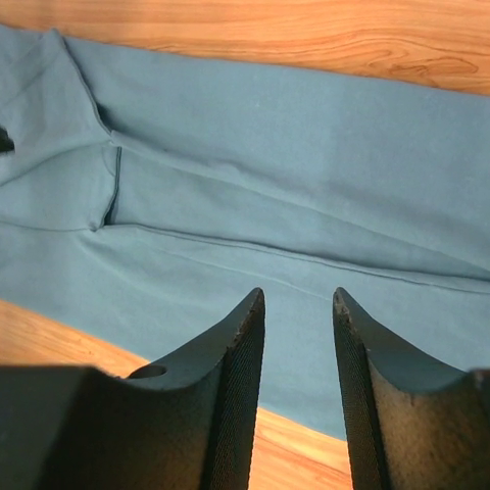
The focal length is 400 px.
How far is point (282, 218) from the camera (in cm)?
30.2
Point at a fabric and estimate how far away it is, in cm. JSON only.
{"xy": [168, 184], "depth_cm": 33.8}
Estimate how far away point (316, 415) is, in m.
0.315
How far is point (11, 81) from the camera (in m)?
0.385
